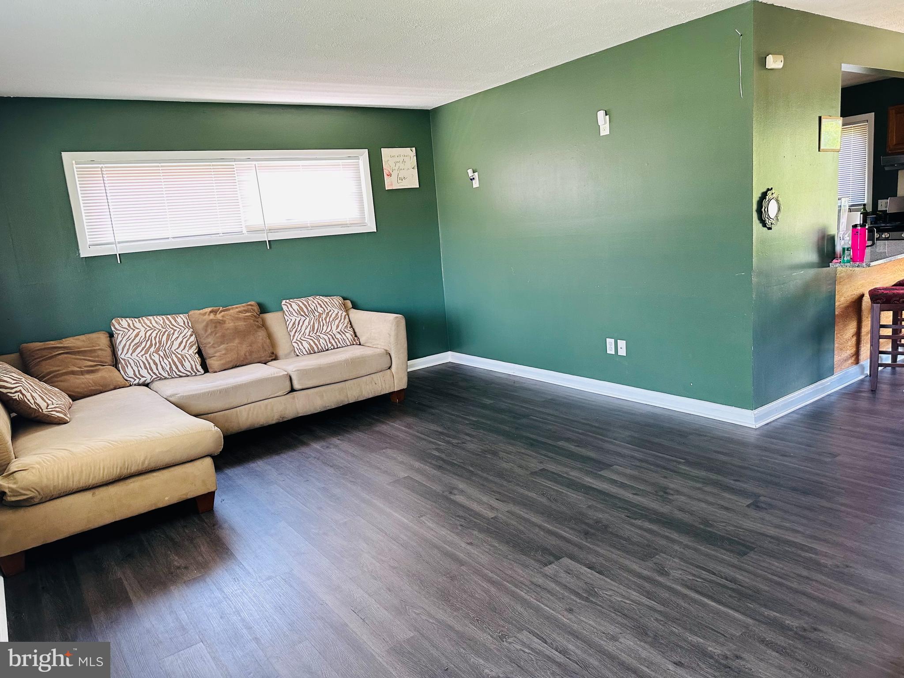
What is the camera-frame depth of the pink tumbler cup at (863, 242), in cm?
415.0
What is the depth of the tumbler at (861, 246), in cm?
415.0
